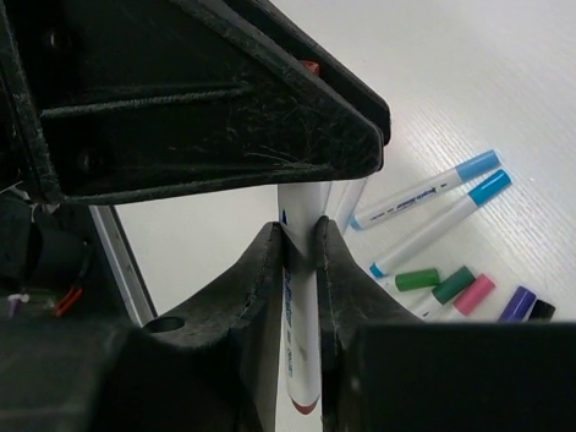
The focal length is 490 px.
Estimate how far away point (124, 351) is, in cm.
3.3
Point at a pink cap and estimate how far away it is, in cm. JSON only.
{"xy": [483, 286], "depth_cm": 32.8}
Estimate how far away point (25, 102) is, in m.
0.11
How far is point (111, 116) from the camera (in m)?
0.12
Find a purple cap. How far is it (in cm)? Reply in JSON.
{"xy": [521, 300], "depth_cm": 31.4}
